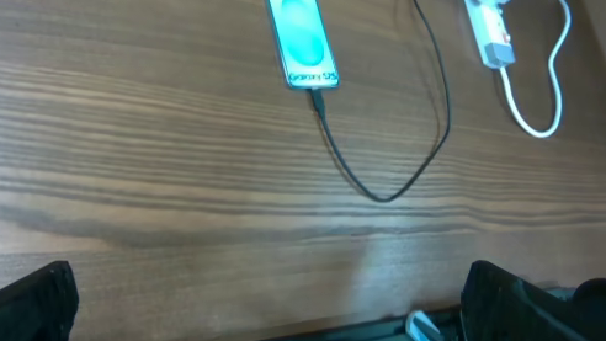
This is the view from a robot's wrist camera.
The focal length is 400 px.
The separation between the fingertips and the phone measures 39.3 cm.
